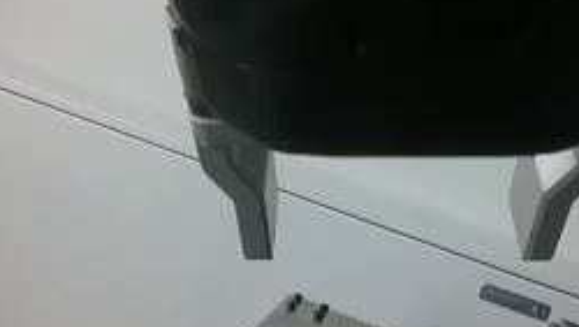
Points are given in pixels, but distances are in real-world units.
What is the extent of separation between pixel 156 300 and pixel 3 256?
30.7cm

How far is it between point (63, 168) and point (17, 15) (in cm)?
45.3

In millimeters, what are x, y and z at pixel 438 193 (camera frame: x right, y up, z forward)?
(297, -59, 1382)

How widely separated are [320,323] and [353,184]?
26.30 inches

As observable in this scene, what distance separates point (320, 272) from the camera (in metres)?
1.210

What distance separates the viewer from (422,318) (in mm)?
1170

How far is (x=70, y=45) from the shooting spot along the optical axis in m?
1.557

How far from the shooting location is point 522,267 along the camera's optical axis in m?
1.133

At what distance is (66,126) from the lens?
1.311 m

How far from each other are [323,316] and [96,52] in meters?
1.019

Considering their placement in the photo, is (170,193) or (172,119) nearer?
(170,193)

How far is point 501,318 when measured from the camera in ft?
3.722

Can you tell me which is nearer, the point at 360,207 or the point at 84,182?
the point at 360,207

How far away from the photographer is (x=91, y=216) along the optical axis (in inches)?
51.55

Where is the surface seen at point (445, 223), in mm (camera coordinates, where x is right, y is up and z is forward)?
(295, -113, 1308)

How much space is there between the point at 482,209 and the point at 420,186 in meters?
0.132

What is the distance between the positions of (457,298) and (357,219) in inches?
8.41

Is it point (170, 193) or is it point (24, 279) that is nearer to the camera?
point (170, 193)

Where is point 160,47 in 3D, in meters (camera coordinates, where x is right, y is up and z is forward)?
(-0.264, 0.238, 1.503)

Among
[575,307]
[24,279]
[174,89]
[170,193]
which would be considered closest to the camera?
[575,307]

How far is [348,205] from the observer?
120.2cm

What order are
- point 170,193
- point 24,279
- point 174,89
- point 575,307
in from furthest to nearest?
point 174,89 → point 24,279 → point 170,193 → point 575,307

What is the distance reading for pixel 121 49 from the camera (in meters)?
1.527
